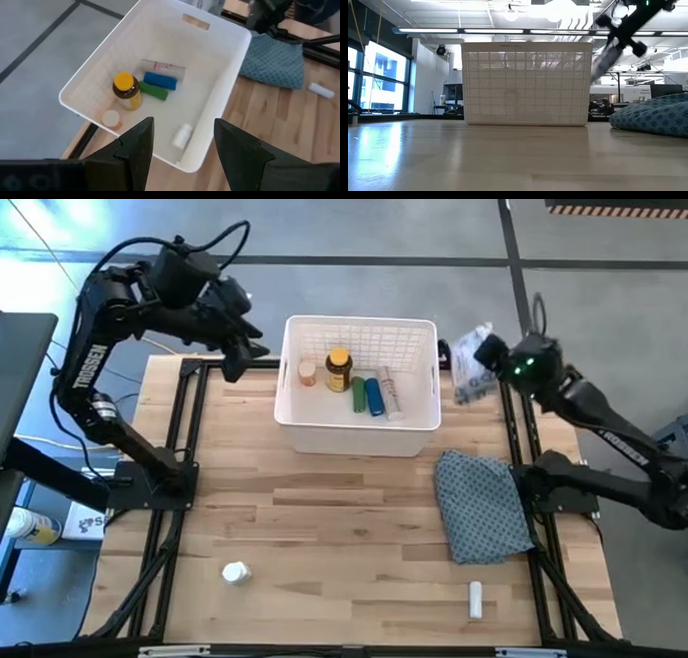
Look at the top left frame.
[INFO] the bin at <85, 87> side relative to gripper (left/right): left
[INFO] tool tip to the bin at <85, 87> along axis (mm): 271
